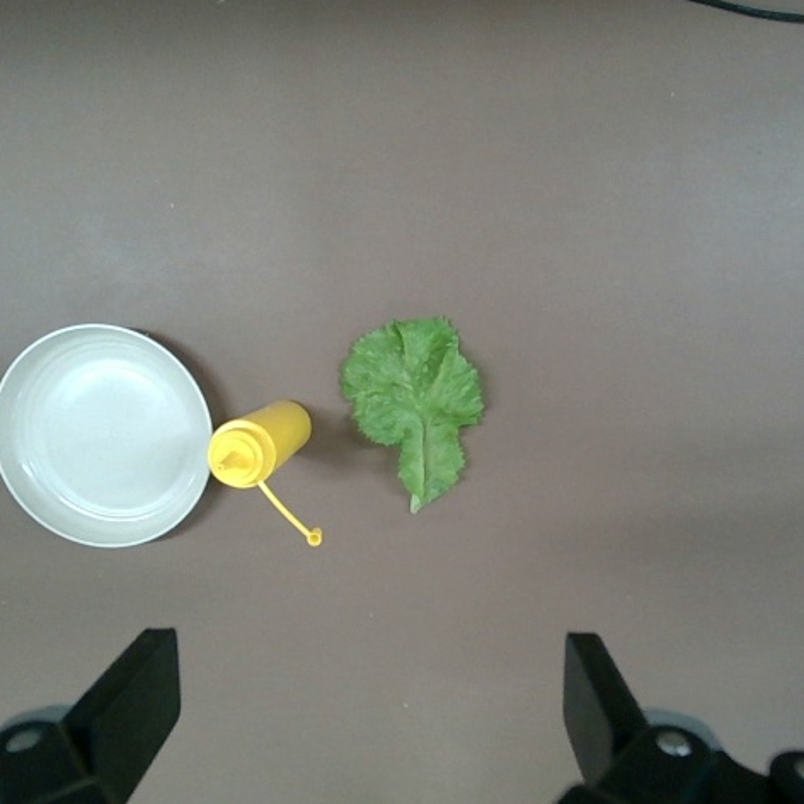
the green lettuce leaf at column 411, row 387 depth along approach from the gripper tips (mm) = 409
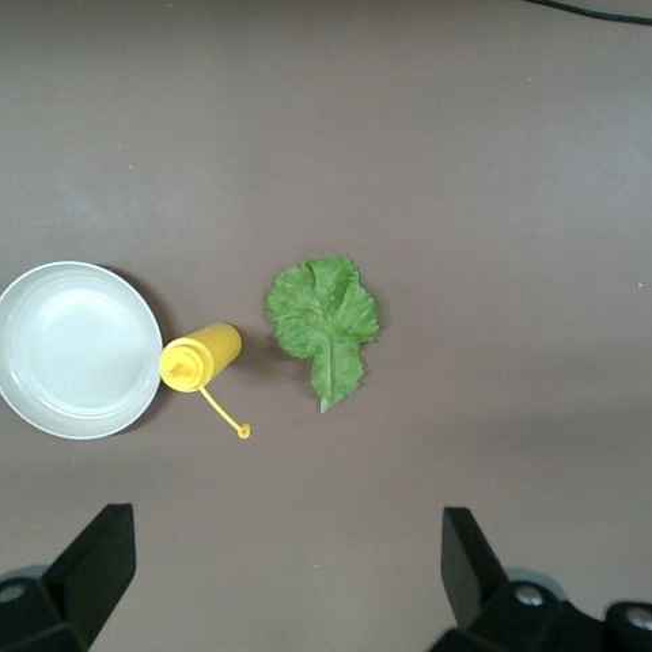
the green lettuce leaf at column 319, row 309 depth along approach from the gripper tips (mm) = 409
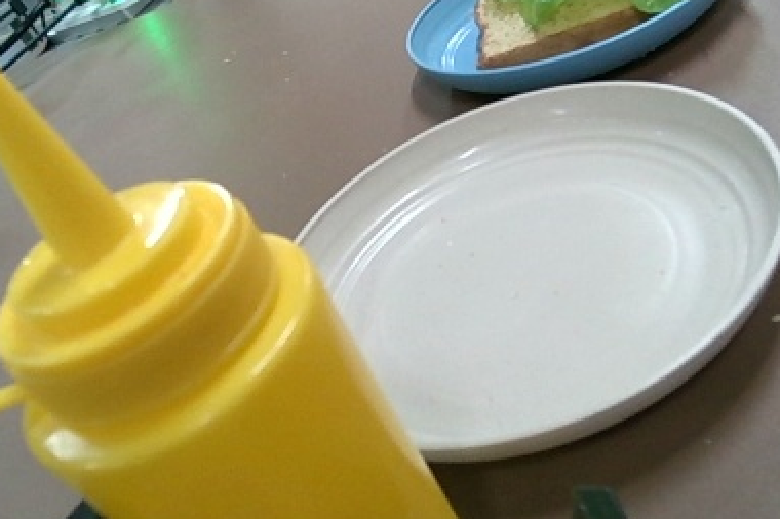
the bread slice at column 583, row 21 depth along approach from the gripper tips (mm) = 276
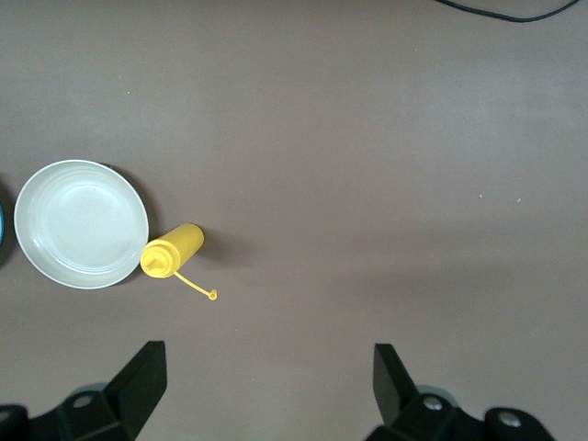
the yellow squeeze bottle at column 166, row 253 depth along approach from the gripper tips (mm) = 256
